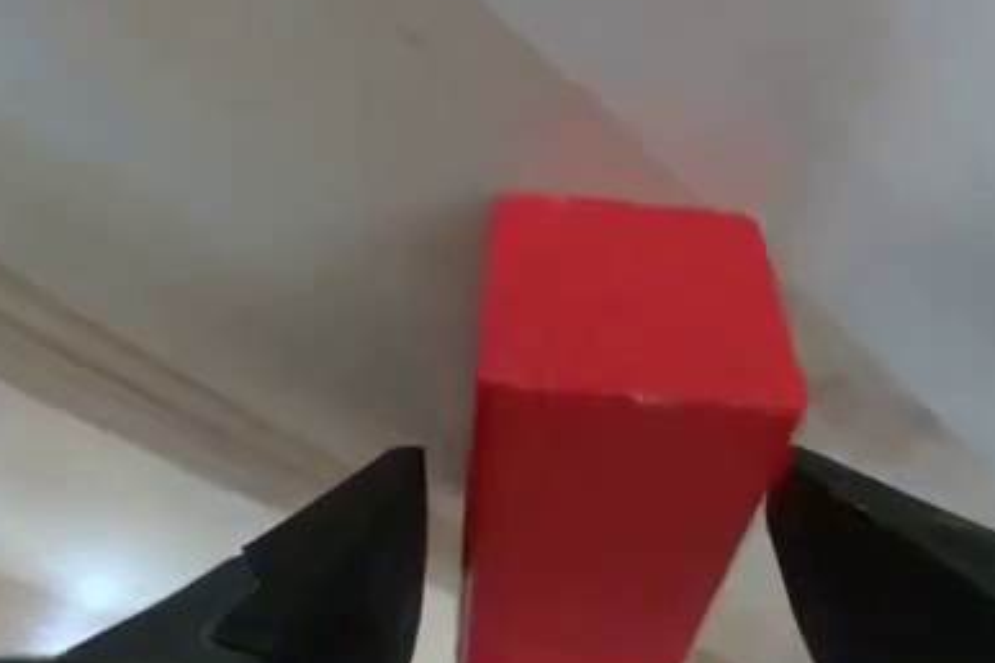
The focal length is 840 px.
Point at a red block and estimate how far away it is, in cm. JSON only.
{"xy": [626, 440], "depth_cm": 8.2}
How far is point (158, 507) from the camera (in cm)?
14.0
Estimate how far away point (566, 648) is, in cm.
11.0
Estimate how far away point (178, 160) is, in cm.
9.3
